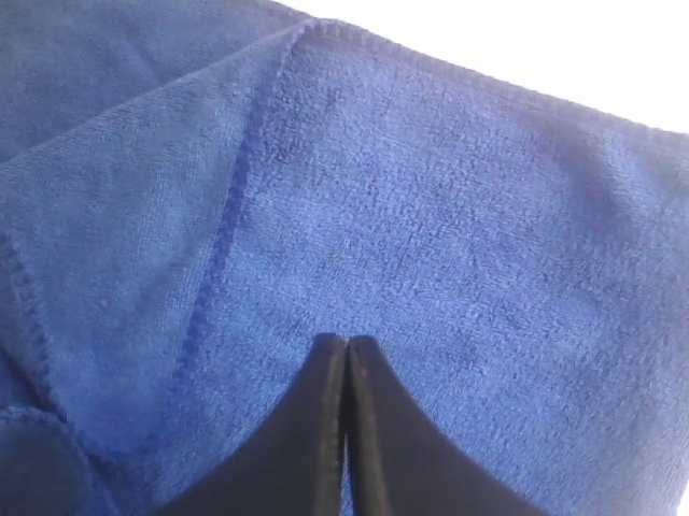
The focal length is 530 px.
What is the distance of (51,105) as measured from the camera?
189 mm

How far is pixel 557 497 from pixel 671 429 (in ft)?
0.135

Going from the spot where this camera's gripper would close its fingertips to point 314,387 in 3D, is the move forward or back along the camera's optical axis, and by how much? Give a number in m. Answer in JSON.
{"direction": "back", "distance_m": 0.029}

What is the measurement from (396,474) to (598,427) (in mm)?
127

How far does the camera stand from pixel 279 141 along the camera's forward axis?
0.182 meters

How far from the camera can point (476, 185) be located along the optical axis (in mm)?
176

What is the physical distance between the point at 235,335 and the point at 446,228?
79 millimetres

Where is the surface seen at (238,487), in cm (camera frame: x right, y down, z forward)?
(-1.2, 2.9, 6.3)

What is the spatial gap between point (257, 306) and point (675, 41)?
163mm

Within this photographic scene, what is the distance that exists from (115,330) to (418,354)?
0.101 metres

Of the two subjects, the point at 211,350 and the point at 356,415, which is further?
the point at 211,350

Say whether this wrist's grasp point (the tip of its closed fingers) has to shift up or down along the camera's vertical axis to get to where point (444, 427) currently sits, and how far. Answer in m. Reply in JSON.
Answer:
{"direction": "down", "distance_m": 0.029}

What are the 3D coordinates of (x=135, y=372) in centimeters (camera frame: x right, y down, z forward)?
(-6.9, 4.5, 17.8)

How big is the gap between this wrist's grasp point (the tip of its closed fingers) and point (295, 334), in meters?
0.058

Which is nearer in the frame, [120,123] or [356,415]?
[356,415]

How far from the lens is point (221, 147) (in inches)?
7.18

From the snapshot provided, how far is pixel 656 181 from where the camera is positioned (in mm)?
171

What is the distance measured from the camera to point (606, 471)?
0.546ft

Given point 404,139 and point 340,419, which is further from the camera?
point 404,139

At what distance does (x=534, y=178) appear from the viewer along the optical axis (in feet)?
0.574

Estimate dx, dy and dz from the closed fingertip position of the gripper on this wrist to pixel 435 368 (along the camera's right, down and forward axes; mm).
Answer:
(30, 10, 52)

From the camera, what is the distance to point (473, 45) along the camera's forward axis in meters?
0.180

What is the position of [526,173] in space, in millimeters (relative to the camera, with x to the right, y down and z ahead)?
(60, -21, 175)

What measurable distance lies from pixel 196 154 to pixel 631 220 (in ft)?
0.475

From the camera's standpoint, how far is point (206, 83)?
7.26 inches
